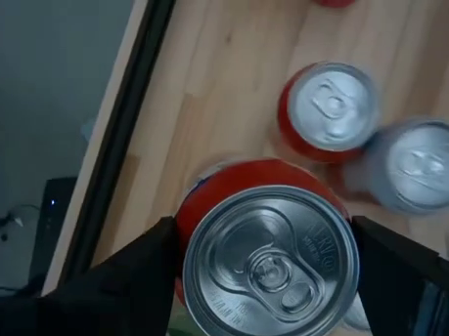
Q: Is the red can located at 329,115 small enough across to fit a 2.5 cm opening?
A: Nope
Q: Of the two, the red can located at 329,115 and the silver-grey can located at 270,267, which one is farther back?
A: The red can
